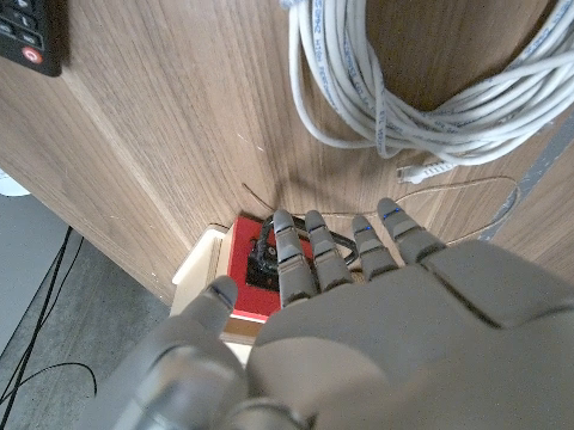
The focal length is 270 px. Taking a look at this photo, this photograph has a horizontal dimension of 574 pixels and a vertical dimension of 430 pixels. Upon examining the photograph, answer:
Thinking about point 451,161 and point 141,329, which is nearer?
point 451,161

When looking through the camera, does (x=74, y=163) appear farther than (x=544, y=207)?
No

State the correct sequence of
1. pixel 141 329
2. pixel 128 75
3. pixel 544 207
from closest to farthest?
1. pixel 128 75
2. pixel 544 207
3. pixel 141 329

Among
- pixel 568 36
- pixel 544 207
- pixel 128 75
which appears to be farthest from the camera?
pixel 544 207

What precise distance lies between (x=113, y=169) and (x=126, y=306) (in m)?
0.997

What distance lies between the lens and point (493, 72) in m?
0.168

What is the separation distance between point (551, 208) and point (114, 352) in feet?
3.992

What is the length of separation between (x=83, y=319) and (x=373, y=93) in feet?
4.135

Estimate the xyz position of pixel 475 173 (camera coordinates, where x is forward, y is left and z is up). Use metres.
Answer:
(0.232, -0.174, 0.035)

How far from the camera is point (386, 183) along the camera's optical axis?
245 millimetres

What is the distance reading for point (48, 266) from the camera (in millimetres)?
1138

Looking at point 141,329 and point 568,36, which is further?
point 141,329

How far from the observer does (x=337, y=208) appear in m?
0.273

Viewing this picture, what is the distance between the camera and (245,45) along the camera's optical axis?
0.166 metres

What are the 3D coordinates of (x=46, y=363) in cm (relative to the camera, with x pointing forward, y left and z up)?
(96.0, 81.5, -46.8)

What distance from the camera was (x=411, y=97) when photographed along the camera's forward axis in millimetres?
182

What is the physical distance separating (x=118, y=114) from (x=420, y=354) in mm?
231

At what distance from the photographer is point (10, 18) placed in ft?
0.483

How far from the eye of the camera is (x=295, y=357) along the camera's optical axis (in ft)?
0.210

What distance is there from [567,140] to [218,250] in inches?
12.94

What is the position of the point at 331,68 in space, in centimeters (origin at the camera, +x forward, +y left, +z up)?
(14.3, -2.5, 7.2)

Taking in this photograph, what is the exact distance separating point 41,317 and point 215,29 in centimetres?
130.8

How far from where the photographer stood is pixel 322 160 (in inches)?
9.00
